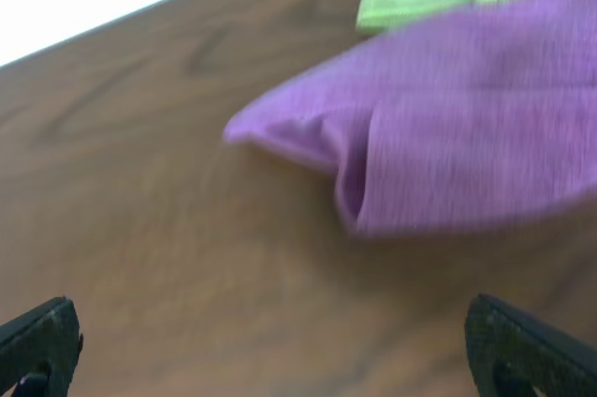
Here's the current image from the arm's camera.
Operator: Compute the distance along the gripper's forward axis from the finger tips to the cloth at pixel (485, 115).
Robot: around 11.9 cm
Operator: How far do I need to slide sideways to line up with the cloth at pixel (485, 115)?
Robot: right 10.6 cm
